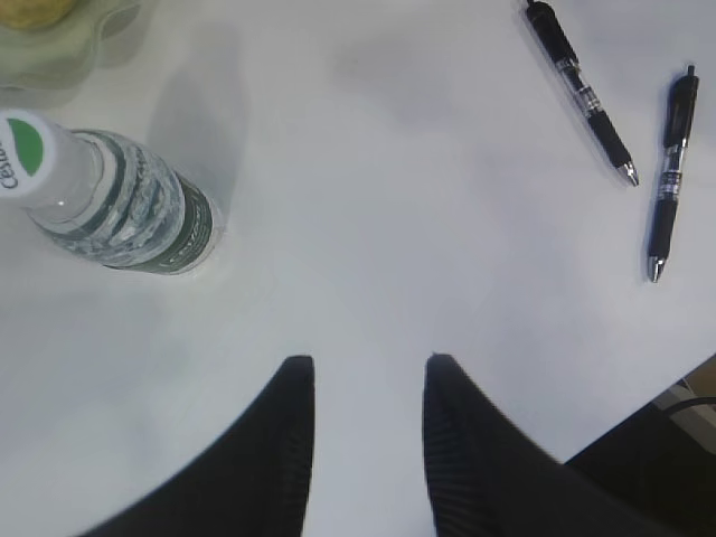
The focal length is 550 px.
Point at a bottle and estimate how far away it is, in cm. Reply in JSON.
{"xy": [101, 195], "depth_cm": 22.7}
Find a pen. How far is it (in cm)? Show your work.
Position in the image: (682, 95)
Edges: (652, 280), (686, 74)
Apparent span = √((686 - 652)² + (280 - 74)²) = 209 px
Actual span ≈ 13.9 cm
Depth = focal length · actual span / apparent span = 550 · 13.9 / 209 = 36.6 cm
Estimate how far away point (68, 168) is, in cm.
20.2
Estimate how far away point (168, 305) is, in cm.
36.2
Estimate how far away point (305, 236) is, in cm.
36.6
